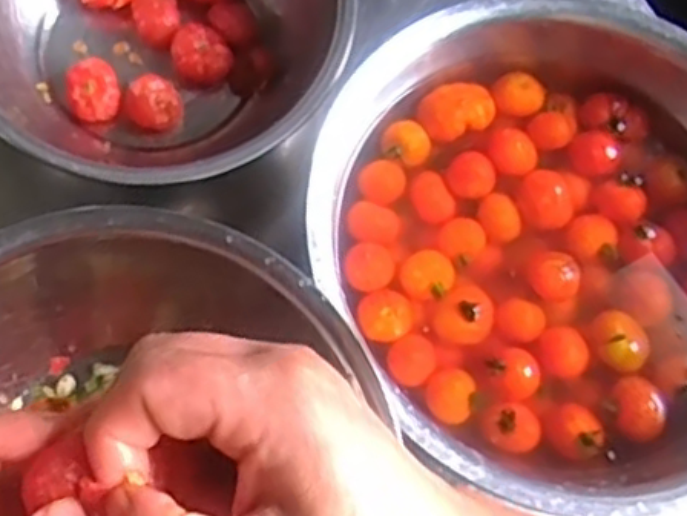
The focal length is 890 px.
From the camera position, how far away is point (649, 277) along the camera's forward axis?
1.585 feet

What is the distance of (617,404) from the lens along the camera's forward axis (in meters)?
0.466

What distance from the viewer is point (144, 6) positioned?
1.659ft

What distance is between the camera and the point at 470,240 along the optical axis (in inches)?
18.62

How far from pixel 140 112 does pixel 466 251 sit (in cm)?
19.6

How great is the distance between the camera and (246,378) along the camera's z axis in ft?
0.793

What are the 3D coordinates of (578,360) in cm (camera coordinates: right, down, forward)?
(11.3, 4.8, 46.4)

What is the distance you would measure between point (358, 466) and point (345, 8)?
283mm

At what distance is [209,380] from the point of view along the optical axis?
24.0cm

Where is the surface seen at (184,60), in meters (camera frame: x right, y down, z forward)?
(-0.093, -0.115, 0.501)

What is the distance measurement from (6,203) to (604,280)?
1.055 ft

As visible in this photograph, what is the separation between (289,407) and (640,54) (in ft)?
1.123

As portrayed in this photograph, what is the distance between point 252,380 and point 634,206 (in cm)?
31.2

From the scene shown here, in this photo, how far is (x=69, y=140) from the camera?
1.585ft

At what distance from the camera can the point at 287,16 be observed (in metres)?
0.515

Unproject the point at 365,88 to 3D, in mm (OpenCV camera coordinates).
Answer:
(10, -86, 443)

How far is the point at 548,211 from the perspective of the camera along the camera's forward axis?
1.584 ft
